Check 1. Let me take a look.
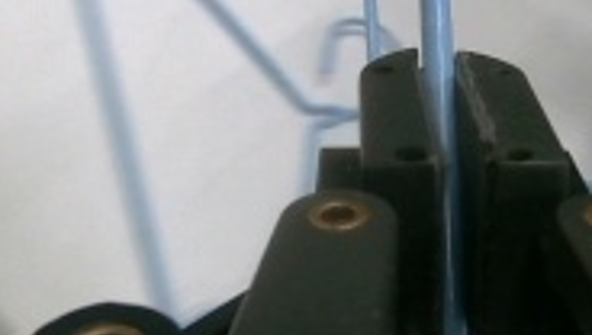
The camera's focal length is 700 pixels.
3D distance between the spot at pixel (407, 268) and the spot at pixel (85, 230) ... 9.6 inches
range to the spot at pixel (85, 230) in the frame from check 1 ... 12.3 inches
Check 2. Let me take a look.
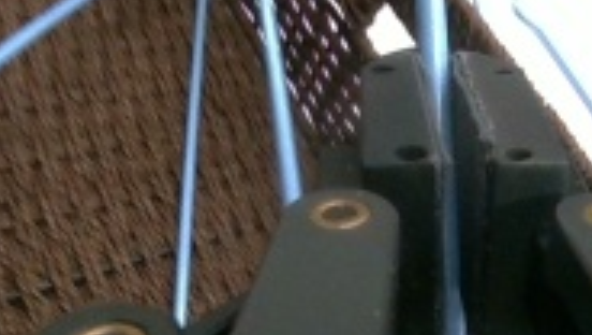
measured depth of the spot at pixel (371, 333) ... 2.4 inches
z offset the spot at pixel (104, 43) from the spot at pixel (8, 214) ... 2.5 inches
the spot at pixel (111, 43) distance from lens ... 13.1 inches
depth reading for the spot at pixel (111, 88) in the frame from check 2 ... 12.5 inches
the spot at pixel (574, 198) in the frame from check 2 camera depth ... 3.2 inches
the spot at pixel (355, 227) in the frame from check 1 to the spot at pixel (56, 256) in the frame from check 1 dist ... 9.7 inches
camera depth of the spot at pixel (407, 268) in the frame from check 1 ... 3.6 inches
